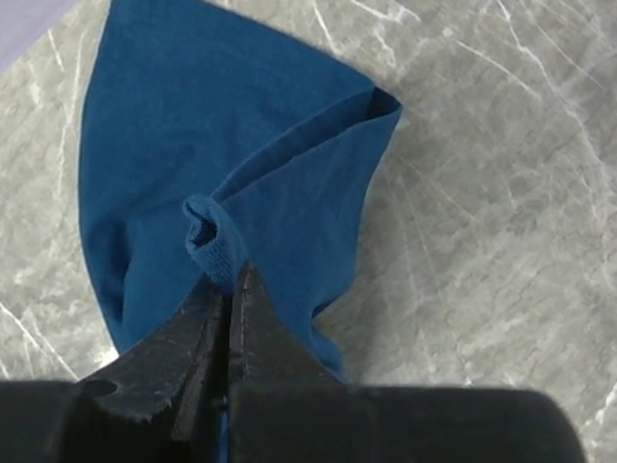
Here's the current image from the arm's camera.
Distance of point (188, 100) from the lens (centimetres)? 36.3 centimetres
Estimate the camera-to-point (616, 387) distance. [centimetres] 34.6 centimetres
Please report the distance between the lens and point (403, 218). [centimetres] 35.6 centimetres
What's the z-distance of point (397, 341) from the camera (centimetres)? 36.6 centimetres
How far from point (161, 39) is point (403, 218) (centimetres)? 19.0 centimetres
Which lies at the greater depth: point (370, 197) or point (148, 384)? point (370, 197)
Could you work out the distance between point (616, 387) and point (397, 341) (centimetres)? 12.1 centimetres
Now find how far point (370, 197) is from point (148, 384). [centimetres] 29.1 centimetres
